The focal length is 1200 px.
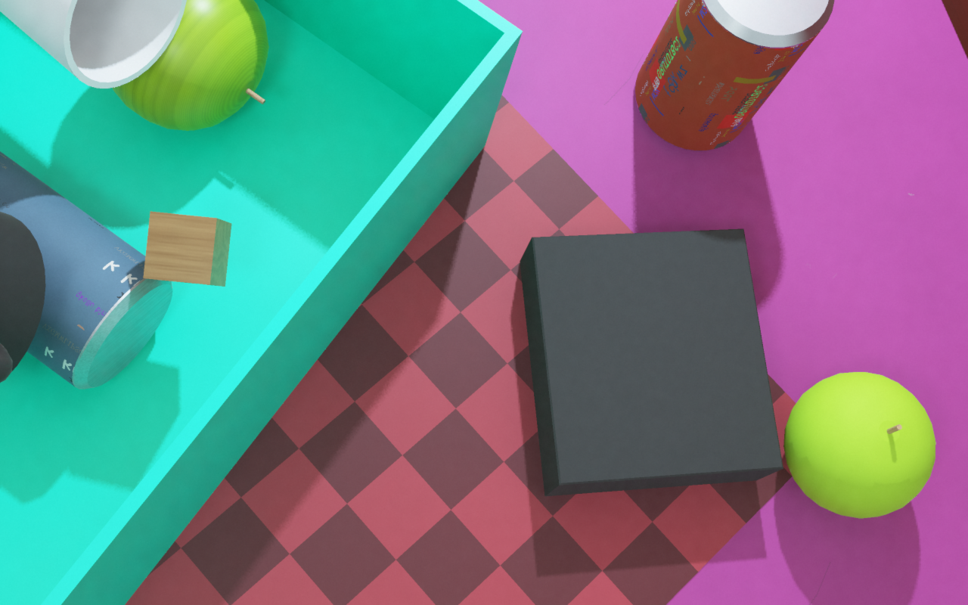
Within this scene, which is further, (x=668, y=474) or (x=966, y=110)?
(x=966, y=110)

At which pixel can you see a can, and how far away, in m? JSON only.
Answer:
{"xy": [721, 65], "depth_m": 0.569}

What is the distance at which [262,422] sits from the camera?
0.567 metres

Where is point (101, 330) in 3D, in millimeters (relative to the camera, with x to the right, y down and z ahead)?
(-165, 12, 517)

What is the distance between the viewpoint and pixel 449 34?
55.6 cm

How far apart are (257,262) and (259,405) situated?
0.315 ft

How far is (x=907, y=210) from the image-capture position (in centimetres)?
66.5

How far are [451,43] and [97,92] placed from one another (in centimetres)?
19.2

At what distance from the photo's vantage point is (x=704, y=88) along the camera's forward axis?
0.592m

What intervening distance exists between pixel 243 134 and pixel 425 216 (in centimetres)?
10.4

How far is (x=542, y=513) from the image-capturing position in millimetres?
586

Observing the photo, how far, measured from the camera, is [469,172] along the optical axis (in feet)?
2.082

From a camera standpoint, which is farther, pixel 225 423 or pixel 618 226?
pixel 618 226

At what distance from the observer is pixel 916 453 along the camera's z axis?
556 millimetres

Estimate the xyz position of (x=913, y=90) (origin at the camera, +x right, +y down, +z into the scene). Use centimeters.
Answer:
(24.7, -12.2, 68.9)

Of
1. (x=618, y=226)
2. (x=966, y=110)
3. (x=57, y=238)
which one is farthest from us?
(x=966, y=110)

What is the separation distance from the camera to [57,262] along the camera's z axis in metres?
0.520

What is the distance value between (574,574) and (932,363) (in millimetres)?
228
